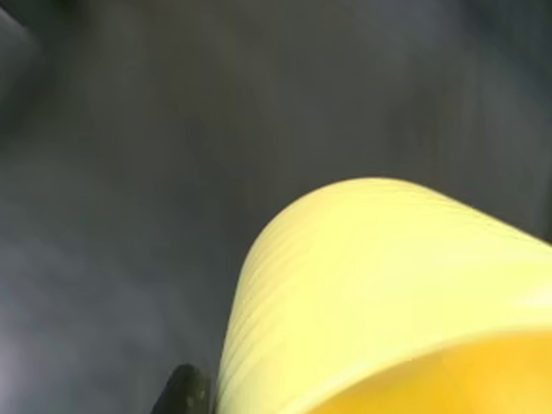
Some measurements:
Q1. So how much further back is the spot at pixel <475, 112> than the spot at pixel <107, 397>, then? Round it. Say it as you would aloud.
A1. Nine centimetres

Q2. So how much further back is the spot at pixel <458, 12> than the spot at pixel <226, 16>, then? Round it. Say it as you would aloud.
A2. Six centimetres

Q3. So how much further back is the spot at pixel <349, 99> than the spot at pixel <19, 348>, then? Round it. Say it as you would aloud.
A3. Seven centimetres

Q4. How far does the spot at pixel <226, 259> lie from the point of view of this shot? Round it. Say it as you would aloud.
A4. Thirty-two centimetres

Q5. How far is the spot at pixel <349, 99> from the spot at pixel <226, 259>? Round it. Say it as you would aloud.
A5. Eleven centimetres

